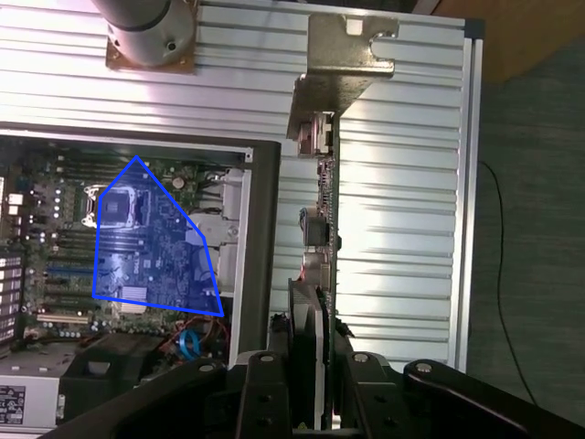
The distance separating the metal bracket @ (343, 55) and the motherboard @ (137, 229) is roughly 60.5 cm.
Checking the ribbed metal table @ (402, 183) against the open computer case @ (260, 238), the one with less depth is the open computer case.
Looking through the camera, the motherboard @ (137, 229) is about 63.0 cm away.
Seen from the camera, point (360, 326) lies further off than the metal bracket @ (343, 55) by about 56.9 cm.
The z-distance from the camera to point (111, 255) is 62.7 cm.
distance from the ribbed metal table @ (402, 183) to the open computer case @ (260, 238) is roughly 32.9 cm
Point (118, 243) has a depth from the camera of 62.8 cm.
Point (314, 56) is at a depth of 9.9 cm.
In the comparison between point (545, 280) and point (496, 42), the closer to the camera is point (496, 42).
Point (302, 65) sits 67.8 cm from the camera.
